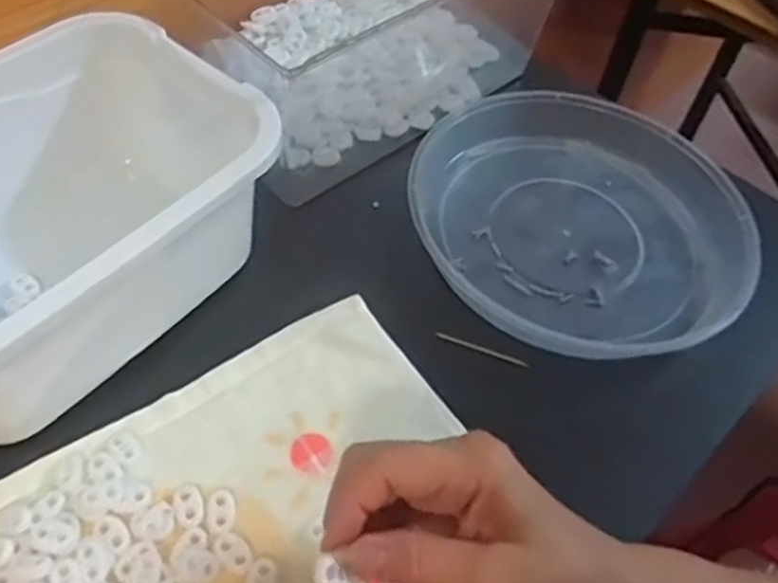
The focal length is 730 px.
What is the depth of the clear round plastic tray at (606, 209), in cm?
52.8
